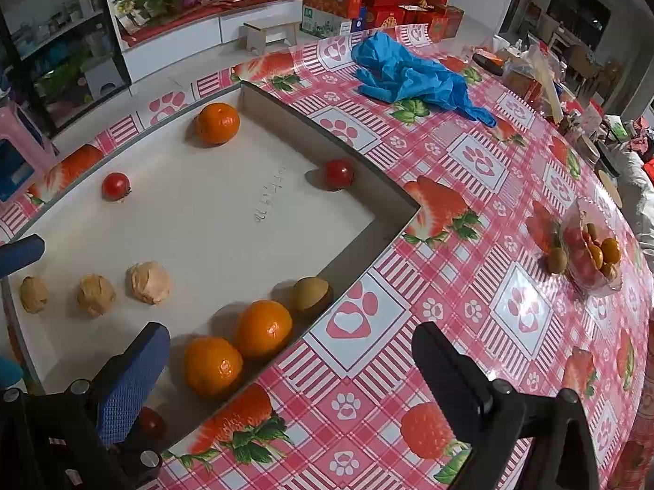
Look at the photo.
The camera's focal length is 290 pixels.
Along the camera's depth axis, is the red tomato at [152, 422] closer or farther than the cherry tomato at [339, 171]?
closer
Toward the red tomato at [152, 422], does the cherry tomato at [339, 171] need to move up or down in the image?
down
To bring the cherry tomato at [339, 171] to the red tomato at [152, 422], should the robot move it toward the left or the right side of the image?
left
